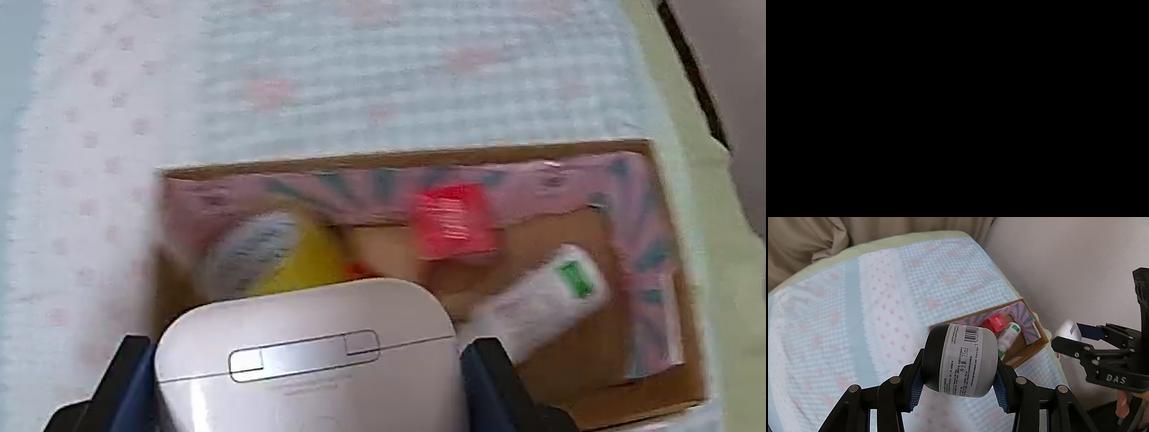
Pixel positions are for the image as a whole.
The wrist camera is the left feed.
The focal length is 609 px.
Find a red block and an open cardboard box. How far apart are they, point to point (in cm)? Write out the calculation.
Red block: at (449, 220), depth ≈ 33.7 cm
Open cardboard box: at (667, 312), depth ≈ 32.2 cm
Offset in the image plane ≈ 15.2 cm
Depth offset = 33.7 - 32.2 = 1.5 cm
Distance = √(offset in the image plane² + depth offset²) = √(15.2² + 1.5²) = 15.3 cm
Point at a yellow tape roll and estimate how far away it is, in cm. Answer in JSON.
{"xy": [278, 258], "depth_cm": 36.0}
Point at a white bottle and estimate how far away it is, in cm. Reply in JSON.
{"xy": [543, 298], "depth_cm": 36.1}
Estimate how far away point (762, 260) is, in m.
0.415
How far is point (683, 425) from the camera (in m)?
0.354
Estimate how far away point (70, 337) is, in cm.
43.9
